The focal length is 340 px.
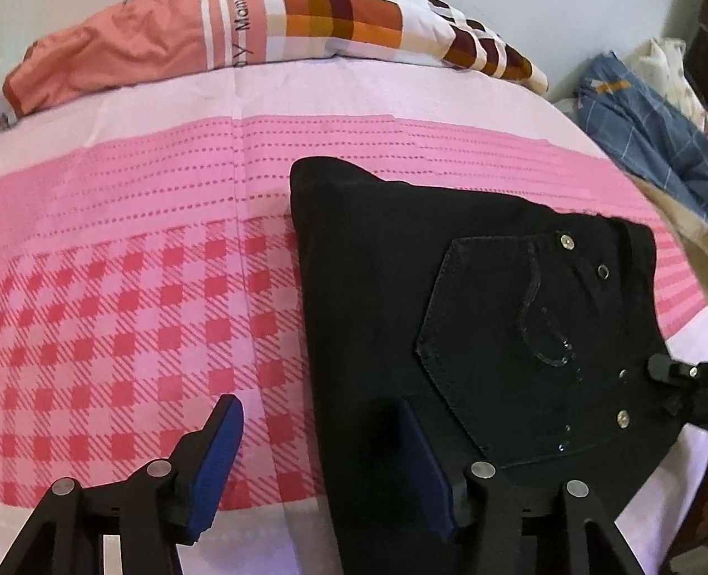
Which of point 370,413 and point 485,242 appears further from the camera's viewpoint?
point 485,242

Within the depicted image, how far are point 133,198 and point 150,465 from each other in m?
0.198

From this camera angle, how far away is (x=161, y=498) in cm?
5.8

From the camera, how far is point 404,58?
0.427m

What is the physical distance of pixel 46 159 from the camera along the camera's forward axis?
0.209m

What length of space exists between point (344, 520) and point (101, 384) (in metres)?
0.129

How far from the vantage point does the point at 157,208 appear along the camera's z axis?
195 millimetres

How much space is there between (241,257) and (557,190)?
322 millimetres

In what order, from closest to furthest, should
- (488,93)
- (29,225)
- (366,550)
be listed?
(366,550)
(29,225)
(488,93)

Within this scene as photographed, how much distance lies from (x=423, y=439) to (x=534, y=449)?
0.072 m

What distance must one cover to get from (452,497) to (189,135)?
298 millimetres

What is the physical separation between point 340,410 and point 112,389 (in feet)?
0.364

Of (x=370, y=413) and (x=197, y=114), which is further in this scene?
(x=197, y=114)

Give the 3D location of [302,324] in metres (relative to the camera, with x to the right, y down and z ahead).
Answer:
(-0.026, 0.019, 0.170)

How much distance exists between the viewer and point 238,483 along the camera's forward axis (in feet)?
0.397

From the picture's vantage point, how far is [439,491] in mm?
70

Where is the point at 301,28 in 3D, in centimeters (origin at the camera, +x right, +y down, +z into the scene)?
(-5.3, -32.2, 32.9)

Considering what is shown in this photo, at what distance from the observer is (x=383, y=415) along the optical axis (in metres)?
0.118

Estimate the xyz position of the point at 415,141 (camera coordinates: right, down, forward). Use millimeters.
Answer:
(59, -135, 294)

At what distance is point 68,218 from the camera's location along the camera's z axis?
0.583 feet

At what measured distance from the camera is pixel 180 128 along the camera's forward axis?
0.249 metres

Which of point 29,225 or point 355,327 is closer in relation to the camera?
point 355,327

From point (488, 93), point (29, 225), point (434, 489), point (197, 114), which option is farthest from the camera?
point (488, 93)
